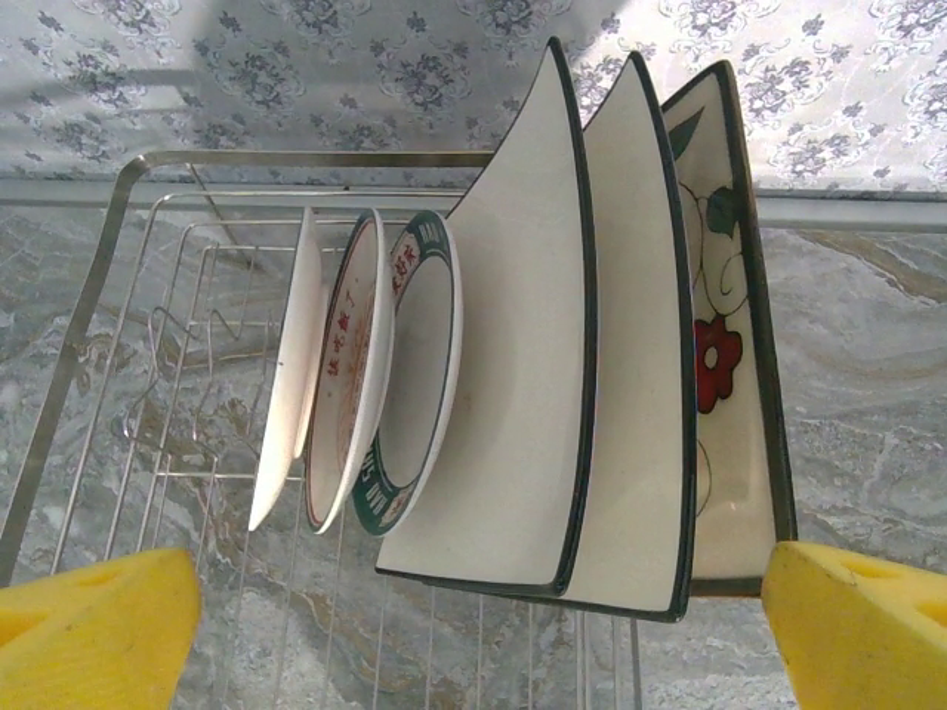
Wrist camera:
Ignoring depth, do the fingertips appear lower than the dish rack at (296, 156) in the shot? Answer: Yes.
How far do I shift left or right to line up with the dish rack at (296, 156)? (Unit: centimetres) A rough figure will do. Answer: 11cm left or so.
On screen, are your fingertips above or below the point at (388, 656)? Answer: The fingertips appear above the point at (388, 656) in the image.
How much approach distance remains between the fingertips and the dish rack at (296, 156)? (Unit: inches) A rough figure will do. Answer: Roughly 12in ahead of the tips.
